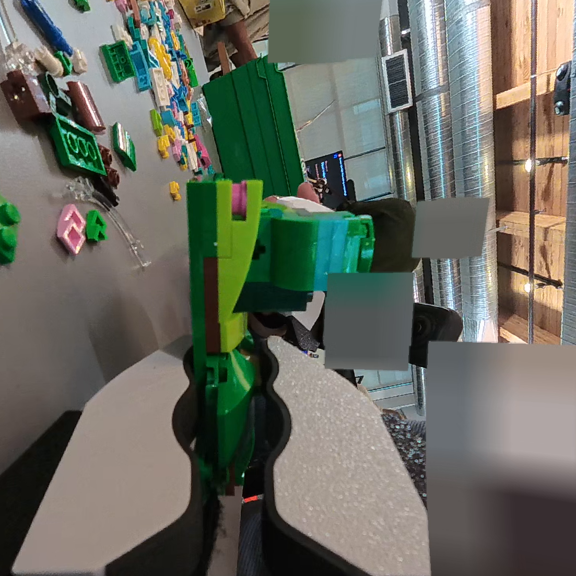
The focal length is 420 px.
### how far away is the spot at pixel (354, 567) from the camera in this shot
5.8 centimetres

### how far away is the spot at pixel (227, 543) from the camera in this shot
21.7 centimetres

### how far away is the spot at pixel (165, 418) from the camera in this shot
8.5 centimetres

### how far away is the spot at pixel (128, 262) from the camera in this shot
18.6 centimetres

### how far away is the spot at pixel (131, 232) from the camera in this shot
20.1 centimetres

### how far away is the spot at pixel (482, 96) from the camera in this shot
488.7 centimetres

